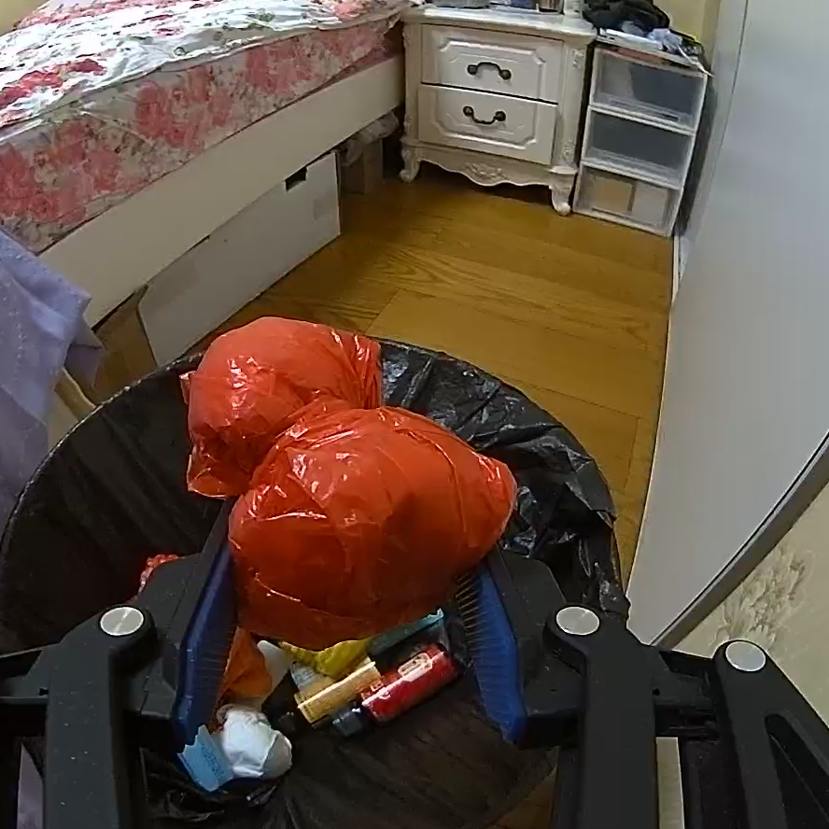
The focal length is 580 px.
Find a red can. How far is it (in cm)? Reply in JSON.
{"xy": [426, 671], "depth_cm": 25.8}
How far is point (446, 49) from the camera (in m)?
1.41
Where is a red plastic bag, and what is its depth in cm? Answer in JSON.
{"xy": [363, 515], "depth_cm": 8.5}
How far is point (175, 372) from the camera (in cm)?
30.6
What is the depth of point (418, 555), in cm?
8.8
